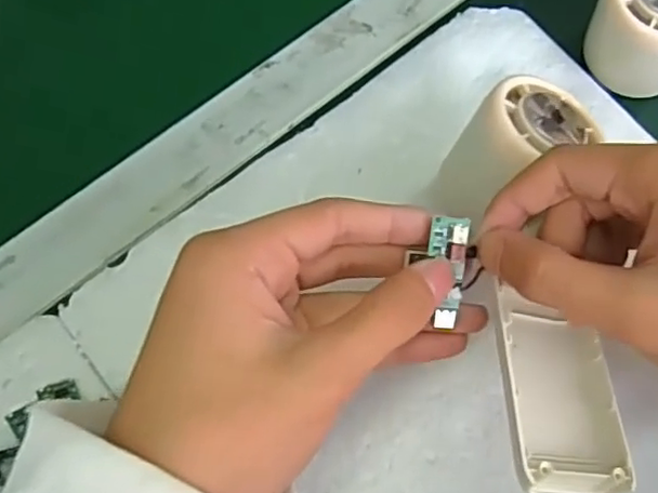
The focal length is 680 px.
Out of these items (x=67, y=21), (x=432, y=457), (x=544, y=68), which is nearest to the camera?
(x=432, y=457)

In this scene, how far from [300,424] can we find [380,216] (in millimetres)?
77

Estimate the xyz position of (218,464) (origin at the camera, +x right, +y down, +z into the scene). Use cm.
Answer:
(-2.8, 5.8, 19.0)

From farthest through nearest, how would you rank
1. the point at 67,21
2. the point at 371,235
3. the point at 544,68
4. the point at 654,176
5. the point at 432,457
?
the point at 67,21 > the point at 544,68 > the point at 432,457 > the point at 371,235 > the point at 654,176

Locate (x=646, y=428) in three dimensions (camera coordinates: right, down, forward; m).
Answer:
(0.136, 0.079, 0.275)

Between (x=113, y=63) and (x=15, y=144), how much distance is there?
143mm

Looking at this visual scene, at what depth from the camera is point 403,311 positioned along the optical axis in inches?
8.73

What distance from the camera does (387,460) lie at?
29.1 centimetres

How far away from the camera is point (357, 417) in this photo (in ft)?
0.977

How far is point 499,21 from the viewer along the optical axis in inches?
13.60

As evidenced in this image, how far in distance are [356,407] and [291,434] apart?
3.96 inches

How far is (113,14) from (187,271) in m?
0.701

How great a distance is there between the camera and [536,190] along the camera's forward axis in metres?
0.232

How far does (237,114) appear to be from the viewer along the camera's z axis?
14.42 inches

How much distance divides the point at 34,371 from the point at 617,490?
0.249 meters

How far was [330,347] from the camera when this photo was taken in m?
0.209

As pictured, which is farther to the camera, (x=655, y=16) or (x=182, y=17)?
(x=182, y=17)

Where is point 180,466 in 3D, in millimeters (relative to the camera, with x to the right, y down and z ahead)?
(-37, 57, 188)

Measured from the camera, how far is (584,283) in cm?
20.8

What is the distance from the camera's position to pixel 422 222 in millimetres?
244

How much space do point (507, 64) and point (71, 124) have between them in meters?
0.643

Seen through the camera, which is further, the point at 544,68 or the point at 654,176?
the point at 544,68

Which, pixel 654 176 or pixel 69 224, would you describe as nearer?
pixel 654 176
